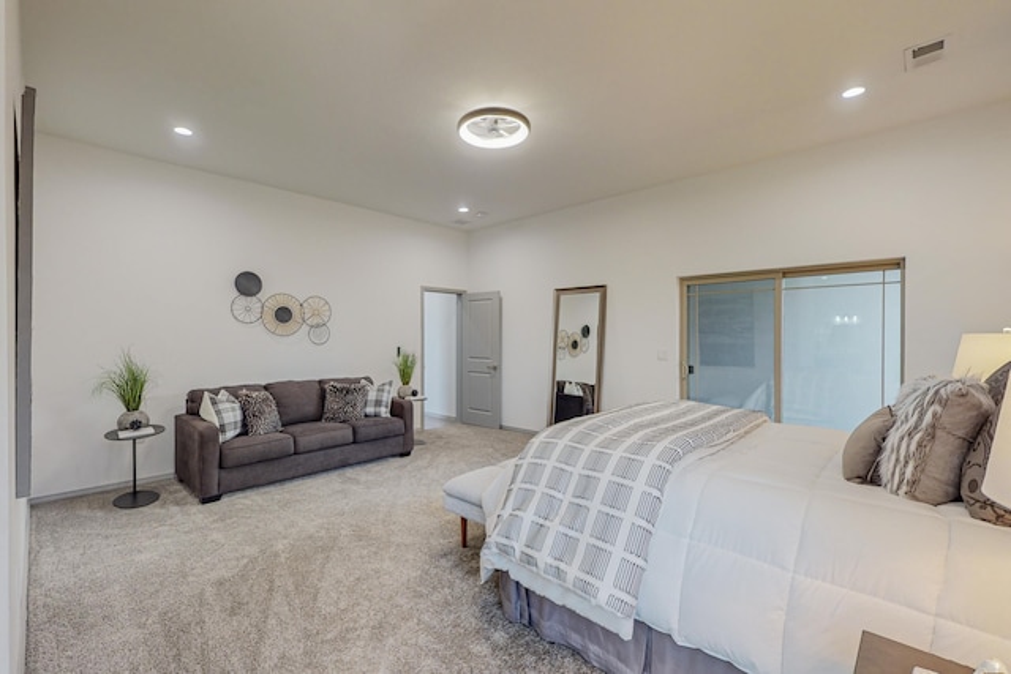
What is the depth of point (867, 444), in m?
1.697
